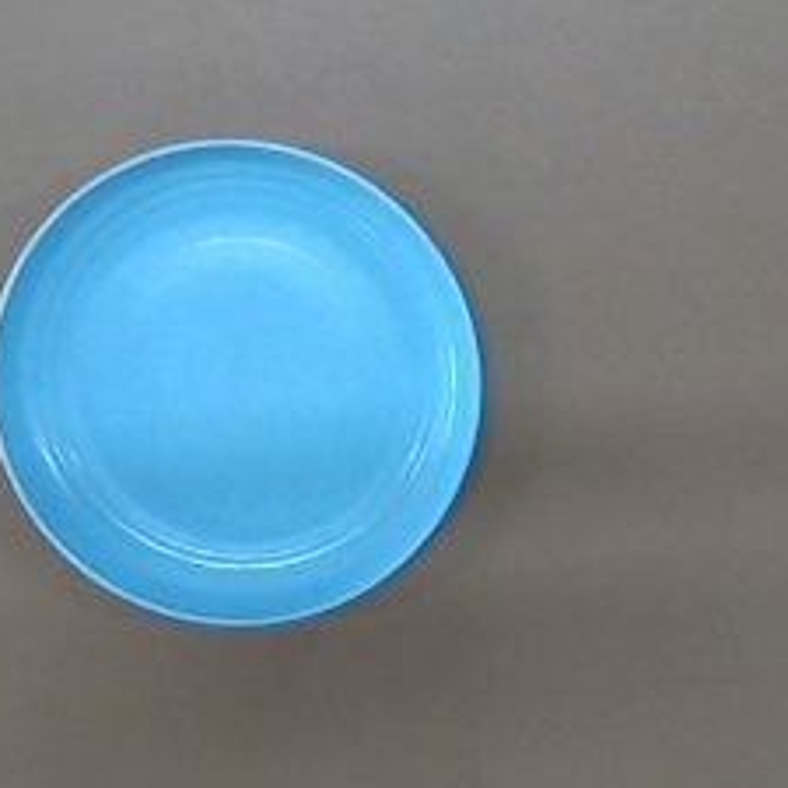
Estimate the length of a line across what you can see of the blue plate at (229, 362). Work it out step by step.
Physical size ≈ 19.7 cm
Edges: (234, 141), (234, 625)
Apparent size = 625 - 141 = 484 px
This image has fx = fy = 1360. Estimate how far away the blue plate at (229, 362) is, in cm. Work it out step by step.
Depth = focal length · physical size / apparent size = 1360 · 19.7 / 484 = 55.4 cm
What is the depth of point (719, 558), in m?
0.575
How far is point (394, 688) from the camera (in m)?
0.585
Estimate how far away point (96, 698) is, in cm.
58.7
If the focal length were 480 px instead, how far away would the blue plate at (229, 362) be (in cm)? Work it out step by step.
Depth = focal length · physical size / apparent size = 480 · 19.7 / 484 = 19.5 cm
